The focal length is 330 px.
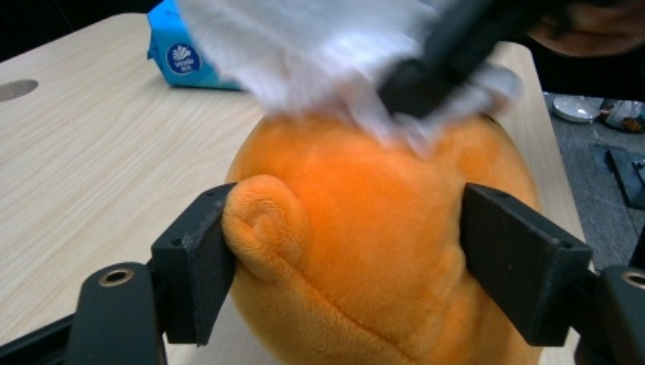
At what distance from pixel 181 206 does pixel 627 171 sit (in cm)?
148.0

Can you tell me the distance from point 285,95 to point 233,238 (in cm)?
4.3

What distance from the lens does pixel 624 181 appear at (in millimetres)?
1102

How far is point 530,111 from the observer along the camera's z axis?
0.280 meters

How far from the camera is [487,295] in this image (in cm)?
8.3

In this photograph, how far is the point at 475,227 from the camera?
84mm

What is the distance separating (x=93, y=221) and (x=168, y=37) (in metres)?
0.177

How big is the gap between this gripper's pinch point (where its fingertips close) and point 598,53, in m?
0.143

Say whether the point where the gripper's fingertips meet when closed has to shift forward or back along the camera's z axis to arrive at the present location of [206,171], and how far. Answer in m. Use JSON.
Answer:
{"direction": "forward", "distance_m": 0.125}

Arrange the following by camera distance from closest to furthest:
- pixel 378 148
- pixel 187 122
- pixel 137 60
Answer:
1. pixel 378 148
2. pixel 187 122
3. pixel 137 60

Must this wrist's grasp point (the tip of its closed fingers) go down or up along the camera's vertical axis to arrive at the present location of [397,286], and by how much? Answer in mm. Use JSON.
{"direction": "down", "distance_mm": 18}

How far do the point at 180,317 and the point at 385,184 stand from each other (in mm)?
53

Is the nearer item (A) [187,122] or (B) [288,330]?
(B) [288,330]

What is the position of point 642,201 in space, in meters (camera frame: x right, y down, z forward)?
(1.021, 0.062, 1.039)

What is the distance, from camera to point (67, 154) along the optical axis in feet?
0.851

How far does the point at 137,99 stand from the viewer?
1.043 ft

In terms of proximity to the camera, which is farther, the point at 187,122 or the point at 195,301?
the point at 187,122

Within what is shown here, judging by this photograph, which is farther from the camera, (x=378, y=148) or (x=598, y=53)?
(x=598, y=53)

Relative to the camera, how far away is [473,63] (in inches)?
3.60

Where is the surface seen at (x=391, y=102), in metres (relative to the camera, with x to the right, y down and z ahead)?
(0.020, -0.023, 0.093)

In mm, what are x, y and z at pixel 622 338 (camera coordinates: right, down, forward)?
(45, 23, 49)

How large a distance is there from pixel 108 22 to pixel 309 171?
0.582m

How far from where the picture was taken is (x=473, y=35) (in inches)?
3.52

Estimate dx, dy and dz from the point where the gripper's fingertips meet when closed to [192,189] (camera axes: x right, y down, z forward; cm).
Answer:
(-9.8, -0.2, 11.1)

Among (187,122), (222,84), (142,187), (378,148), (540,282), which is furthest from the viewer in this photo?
(222,84)

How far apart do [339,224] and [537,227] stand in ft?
0.137

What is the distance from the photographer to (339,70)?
0.085 metres
